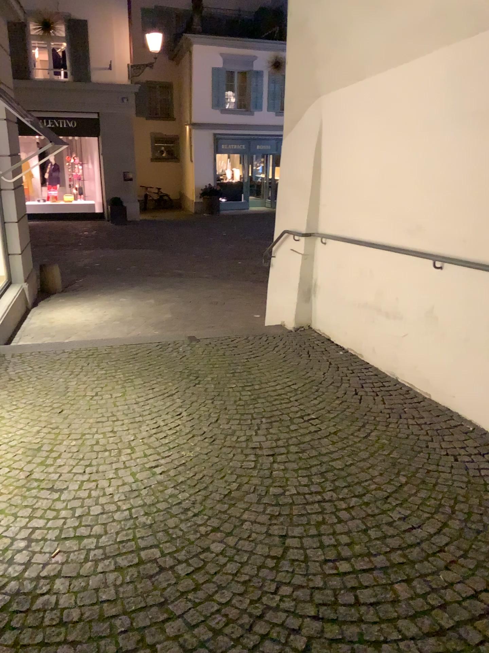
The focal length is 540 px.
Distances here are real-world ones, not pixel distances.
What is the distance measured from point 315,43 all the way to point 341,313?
2.24m

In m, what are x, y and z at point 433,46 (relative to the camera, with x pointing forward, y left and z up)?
(3.00, -1.05, 1.52)

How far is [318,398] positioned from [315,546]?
1.42m

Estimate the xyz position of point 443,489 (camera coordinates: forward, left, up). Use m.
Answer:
(2.29, -0.85, -0.72)

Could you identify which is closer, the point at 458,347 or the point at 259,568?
the point at 259,568

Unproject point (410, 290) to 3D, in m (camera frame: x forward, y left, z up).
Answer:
(3.39, -1.05, 0.18)

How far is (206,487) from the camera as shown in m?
2.35

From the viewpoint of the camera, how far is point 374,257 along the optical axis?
148 inches

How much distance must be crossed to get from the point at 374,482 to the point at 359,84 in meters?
2.79

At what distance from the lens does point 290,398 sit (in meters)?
3.33

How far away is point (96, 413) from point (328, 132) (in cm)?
285

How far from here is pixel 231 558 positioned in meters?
1.88

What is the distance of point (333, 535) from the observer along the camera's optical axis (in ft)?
6.59

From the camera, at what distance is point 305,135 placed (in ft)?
15.3

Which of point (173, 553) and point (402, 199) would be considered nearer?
point (173, 553)

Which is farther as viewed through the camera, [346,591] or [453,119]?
[453,119]

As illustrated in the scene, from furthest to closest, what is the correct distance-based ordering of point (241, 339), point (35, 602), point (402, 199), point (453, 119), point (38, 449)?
point (241, 339) > point (402, 199) > point (453, 119) > point (38, 449) > point (35, 602)

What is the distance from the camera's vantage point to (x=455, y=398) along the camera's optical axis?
9.87 feet

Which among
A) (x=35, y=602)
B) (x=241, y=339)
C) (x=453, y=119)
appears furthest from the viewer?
(x=241, y=339)

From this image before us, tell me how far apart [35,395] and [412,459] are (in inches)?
89.2

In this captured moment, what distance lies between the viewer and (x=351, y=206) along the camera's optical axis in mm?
4035

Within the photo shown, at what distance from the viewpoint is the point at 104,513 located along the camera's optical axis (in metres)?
2.14

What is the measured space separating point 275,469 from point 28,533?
107cm
